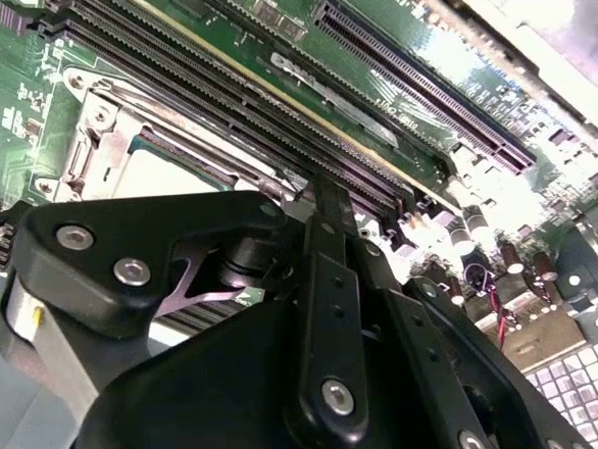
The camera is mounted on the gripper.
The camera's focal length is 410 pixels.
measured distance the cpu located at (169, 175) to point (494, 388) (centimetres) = 12.8
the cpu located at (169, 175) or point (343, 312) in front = point (343, 312)
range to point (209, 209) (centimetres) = 10.5
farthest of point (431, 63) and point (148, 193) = point (148, 193)
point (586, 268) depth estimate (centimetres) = 16.7
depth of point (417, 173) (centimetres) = 12.7
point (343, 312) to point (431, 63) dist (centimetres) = 9.1
